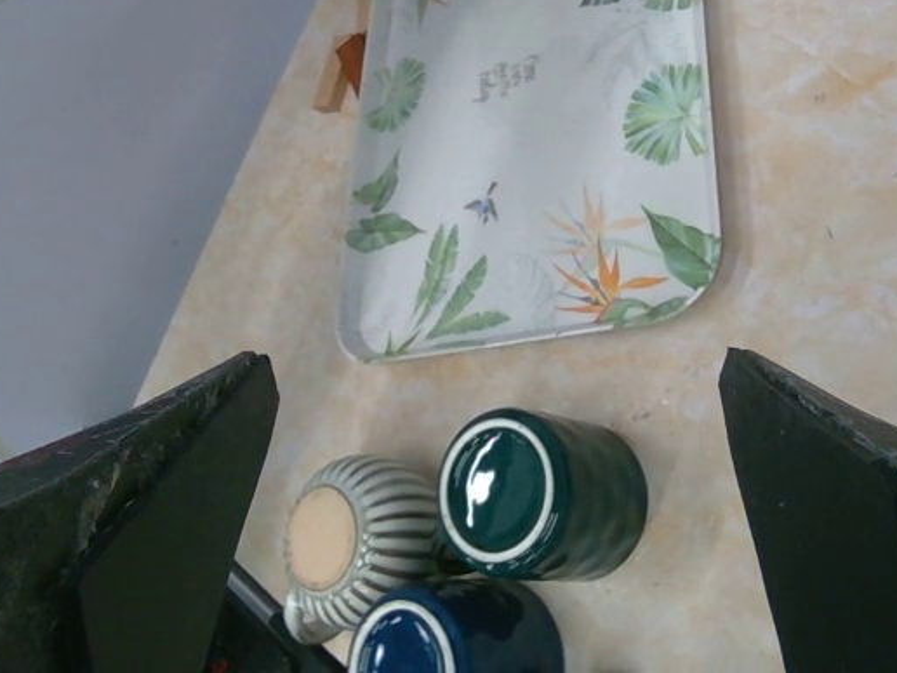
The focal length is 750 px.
> Discarding the one that sits lower in the picture, which of the dark teal mug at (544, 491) or the handle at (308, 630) is kept?
the dark teal mug
> If the arm carries something sideways from the handle to the dark teal mug, which direction does it move across the picture, right or left?
right
> If someone viewed this photo upside down, would the dark teal mug look higher than the handle to them?
no
> In image coordinates where x increases rightward, what sign, positive or negative, does the horizontal displacement from the handle to the dark teal mug have?
positive
